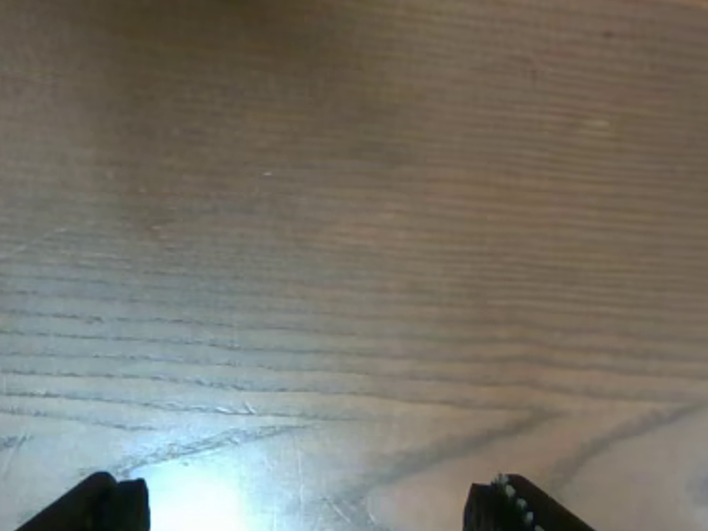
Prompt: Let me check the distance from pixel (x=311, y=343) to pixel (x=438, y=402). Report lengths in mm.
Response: 63

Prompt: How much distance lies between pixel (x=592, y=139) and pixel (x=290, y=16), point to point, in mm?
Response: 138

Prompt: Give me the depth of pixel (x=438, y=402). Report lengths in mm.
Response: 264

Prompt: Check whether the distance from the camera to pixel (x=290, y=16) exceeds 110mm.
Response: Yes.

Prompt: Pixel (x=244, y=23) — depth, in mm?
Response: 220

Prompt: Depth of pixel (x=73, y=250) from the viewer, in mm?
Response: 210

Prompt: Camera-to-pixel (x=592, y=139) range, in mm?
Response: 273

